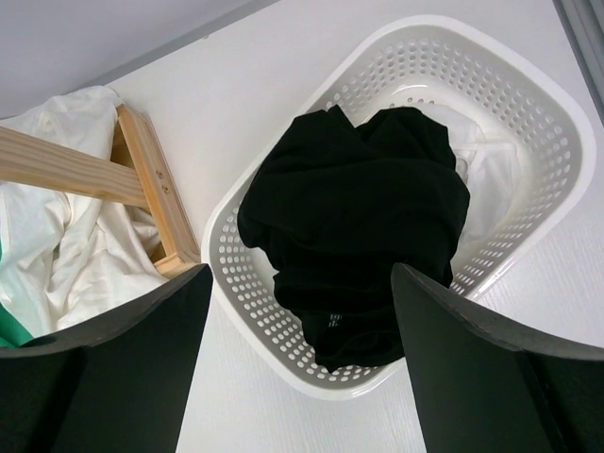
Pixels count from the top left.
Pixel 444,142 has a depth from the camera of 35.3 centimeters.
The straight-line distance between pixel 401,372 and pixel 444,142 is 24.6 centimeters.
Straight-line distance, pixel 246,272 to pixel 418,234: 22.0 centimeters.
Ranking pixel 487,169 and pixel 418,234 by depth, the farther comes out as pixel 487,169.
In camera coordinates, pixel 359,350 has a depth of 33.6 centimeters.
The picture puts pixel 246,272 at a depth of 43.5 centimeters.
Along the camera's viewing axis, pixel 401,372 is 39.9 centimeters out.
